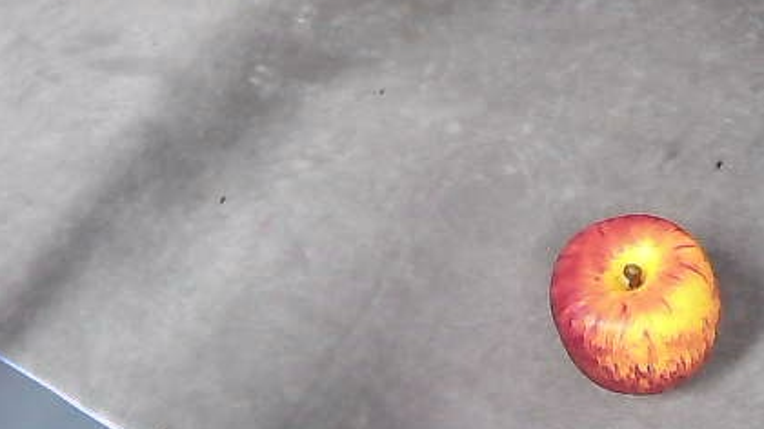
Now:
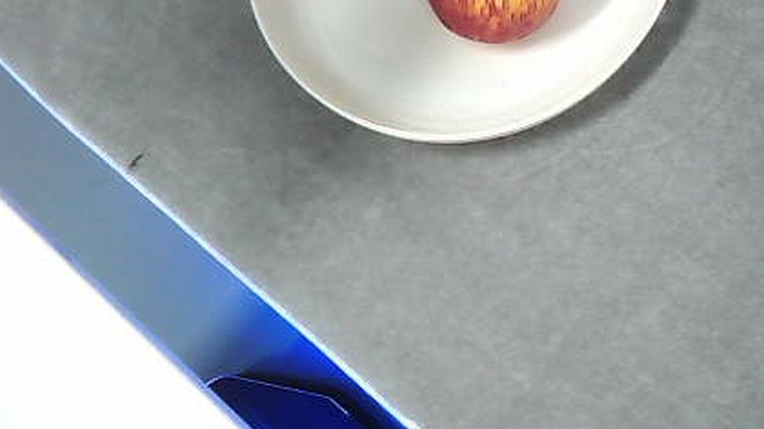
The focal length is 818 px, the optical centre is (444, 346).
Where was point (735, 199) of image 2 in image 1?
hidden
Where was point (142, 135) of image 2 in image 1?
[167, 412]
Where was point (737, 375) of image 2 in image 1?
out of view
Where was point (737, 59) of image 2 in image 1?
[643, 205]
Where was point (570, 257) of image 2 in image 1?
[542, 410]
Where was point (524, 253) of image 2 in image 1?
[501, 418]
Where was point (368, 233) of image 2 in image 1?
out of view
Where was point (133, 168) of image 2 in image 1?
out of view
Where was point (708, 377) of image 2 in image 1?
out of view
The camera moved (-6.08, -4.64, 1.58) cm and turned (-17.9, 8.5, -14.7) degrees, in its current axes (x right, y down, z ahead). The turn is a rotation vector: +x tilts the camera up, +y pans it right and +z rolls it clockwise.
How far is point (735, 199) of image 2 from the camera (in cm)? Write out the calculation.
Same point in image 1: hidden, so can't triangulate
Estimated depth ≈ 36.2 cm
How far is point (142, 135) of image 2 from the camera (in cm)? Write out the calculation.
Same point in image 1: (167, 412)
Lens distortion: small
With the camera's turn undone = (167, 412) rotated by (17.9, -8.5, 14.7) degrees = (36, 52)
Parallax in x = 36 - 142 = -106 px
Pixels from centre = 36 - 444 = -408 px
Depth = (focal length × move right - pixels from centre × move ahead) / parallax = (818 × (-6.08) - (-408) × 1.58) / (-106) = (-4973.44 - (-644.64)) / (-106) = -4328.8 / (-106) = 40.8 cm
